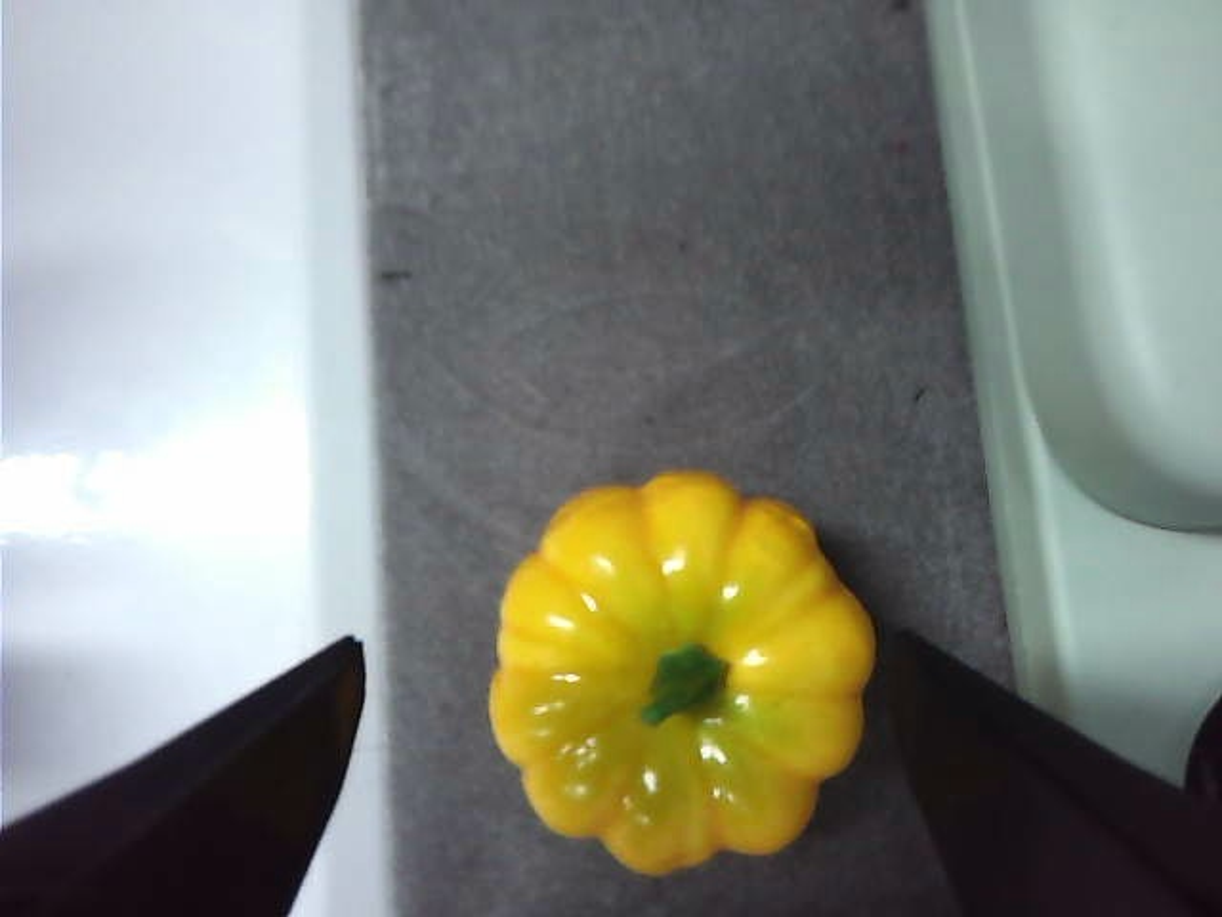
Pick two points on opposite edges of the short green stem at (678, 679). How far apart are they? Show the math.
Real size ~ 1.1 cm
Edges: (666, 652), (691, 706)
Apparent size = sqrt((691 - 666)**2 + (706 - 652)**2) = 60 px
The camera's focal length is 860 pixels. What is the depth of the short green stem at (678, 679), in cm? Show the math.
Distance = focal length * real size / apparent size = 860 * 1.1 / 60 = 15.8 cm
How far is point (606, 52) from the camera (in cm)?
24.3
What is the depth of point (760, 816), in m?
0.162
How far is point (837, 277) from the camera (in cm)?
22.8
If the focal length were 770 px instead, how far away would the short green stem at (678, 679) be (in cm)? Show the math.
Distance = focal length * real size / apparent size = 770 * 1.1 / 60 = 14.1 cm
